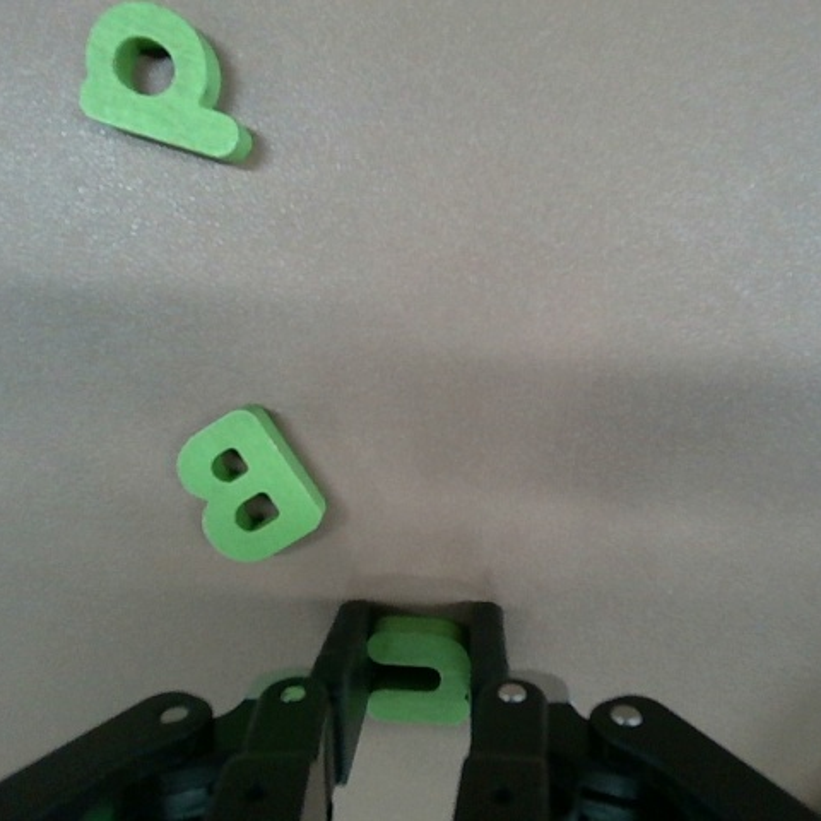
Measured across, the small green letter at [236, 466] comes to 0.9in.
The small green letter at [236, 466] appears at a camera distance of 5.9in.
